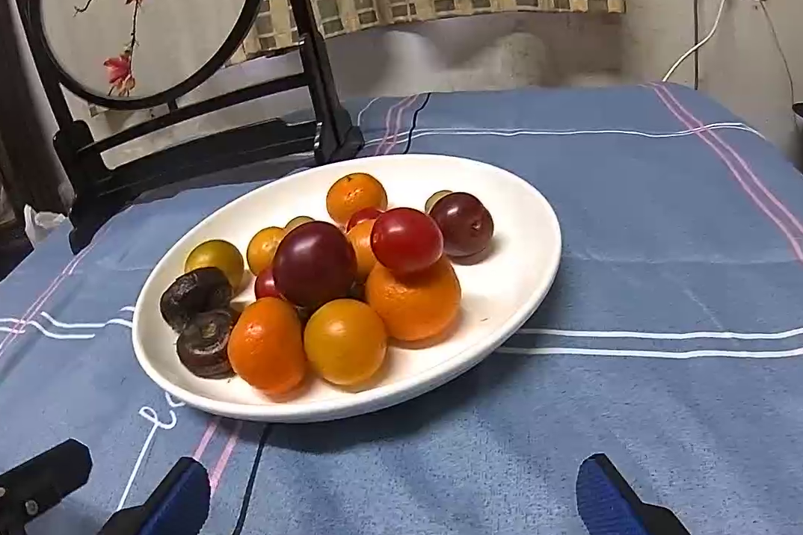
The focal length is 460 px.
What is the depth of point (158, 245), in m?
0.395
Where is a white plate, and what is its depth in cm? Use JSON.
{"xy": [510, 282], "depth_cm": 23.9}
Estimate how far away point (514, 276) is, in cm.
24.1
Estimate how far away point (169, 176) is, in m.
0.466
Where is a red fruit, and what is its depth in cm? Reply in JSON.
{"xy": [406, 238], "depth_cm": 18.9}
